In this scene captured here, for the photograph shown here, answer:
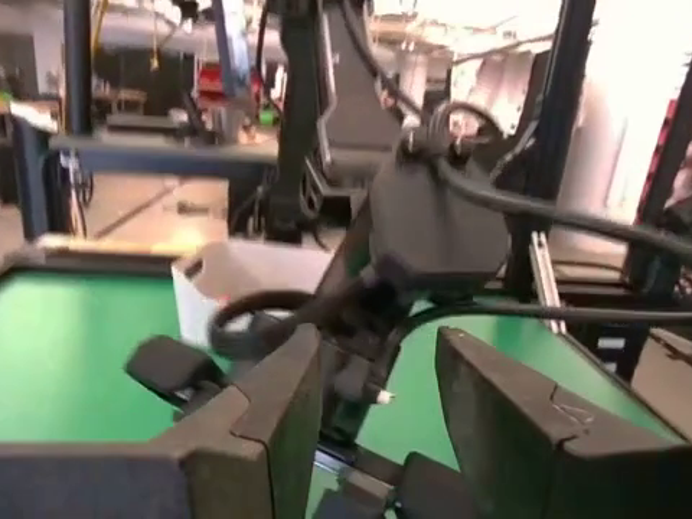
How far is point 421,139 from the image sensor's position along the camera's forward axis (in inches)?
7.76

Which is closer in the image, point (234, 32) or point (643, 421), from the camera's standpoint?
point (643, 421)

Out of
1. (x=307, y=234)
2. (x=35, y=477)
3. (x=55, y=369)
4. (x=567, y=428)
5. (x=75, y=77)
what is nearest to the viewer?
(x=35, y=477)

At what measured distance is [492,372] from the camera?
0.264 ft

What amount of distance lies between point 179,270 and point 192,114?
0.695m

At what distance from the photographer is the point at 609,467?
1.92 inches

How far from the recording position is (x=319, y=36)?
36.9 cm

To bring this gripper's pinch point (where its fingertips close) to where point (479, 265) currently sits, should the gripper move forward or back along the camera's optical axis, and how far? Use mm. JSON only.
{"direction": "forward", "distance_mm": 84}

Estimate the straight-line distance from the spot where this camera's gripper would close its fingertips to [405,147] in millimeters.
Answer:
113

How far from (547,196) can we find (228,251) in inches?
17.98

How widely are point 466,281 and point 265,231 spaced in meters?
0.491

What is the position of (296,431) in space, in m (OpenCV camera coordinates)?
(-0.008, 0.027, 0.074)

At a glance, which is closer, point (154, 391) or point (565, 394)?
point (565, 394)

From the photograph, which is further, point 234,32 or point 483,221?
point 234,32

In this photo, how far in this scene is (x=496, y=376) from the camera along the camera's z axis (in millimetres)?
78

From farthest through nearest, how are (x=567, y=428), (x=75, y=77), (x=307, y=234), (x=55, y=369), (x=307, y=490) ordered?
(x=75, y=77)
(x=307, y=234)
(x=55, y=369)
(x=307, y=490)
(x=567, y=428)

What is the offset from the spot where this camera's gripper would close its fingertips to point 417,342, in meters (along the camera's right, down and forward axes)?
(0.076, 0.079, 0.448)

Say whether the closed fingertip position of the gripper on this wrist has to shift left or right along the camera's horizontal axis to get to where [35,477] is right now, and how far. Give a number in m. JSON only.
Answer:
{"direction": "left", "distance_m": 0.032}

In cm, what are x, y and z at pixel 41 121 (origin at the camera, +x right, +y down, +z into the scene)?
(-95.7, -43.2, 143.9)

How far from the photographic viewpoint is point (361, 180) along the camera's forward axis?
29.7 cm

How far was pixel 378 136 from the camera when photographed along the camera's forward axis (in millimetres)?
313

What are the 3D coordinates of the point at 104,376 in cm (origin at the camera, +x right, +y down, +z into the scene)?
(-22.6, 11.0, 42.8)

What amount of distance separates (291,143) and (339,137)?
268 mm

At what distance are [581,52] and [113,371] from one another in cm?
69.0

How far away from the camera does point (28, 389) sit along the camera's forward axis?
0.399m

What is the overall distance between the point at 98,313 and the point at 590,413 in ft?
1.903

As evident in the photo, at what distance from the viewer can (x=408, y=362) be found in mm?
511
